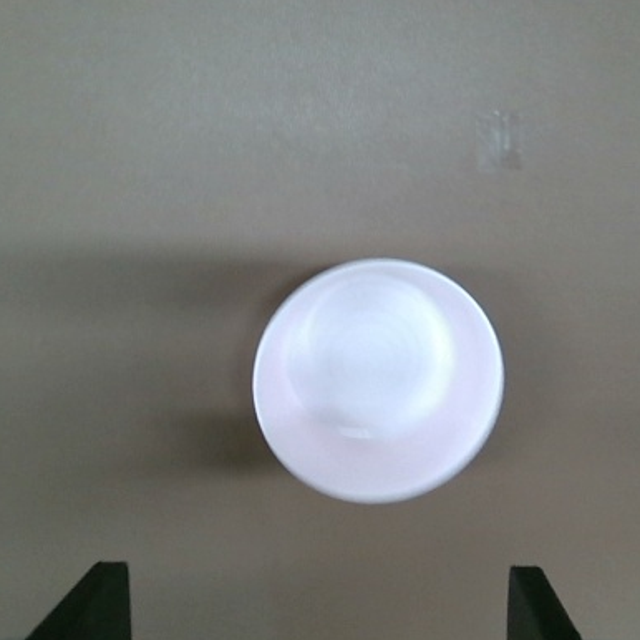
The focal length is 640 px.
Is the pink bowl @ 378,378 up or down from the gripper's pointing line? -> up
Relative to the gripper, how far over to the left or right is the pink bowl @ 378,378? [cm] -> right 1.9 cm
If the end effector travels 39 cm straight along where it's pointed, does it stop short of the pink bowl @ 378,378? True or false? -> false
